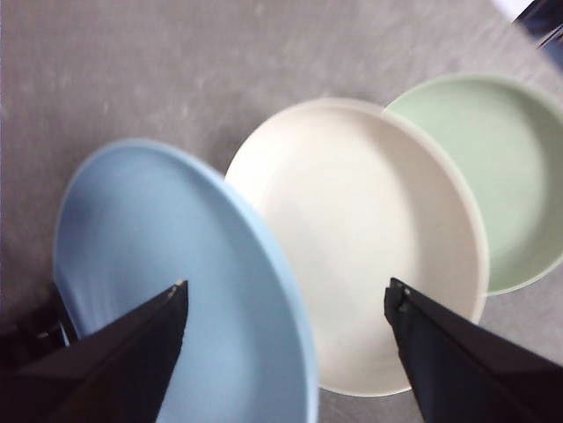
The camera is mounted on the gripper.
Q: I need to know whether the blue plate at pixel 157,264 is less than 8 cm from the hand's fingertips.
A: no
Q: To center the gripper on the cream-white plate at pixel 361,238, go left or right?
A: right
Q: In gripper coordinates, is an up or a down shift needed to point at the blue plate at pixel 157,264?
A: down
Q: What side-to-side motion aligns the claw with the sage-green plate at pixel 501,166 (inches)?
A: right 7.6 in
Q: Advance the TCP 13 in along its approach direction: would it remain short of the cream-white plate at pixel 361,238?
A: no
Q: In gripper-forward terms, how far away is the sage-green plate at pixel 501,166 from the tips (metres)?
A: approximately 0.238 m
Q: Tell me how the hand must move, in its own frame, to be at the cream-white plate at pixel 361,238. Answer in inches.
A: right 2.0 in, then down 1.8 in, then forward 5.7 in
